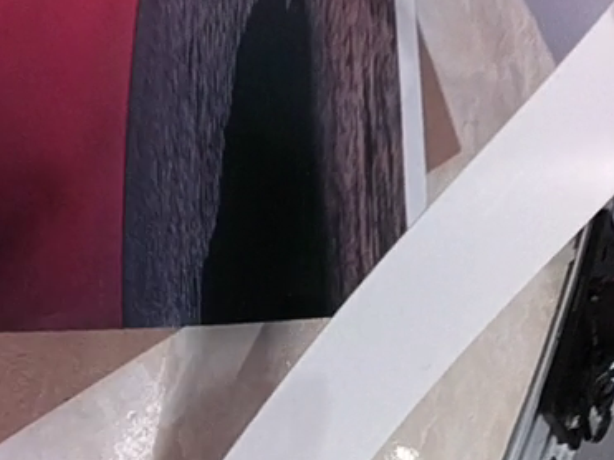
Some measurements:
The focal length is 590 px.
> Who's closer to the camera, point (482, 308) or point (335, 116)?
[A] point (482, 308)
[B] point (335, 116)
[A]
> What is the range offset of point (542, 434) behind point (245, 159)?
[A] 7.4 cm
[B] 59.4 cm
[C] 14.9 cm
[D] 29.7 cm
[C]
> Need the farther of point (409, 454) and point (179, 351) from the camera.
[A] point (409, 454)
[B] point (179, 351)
[A]
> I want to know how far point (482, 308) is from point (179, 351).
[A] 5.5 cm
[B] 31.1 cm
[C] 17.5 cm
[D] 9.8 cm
[D]
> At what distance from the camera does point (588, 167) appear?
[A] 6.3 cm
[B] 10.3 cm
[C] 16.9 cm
[C]
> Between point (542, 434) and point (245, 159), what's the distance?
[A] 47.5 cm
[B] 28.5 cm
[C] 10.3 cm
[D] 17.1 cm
[B]
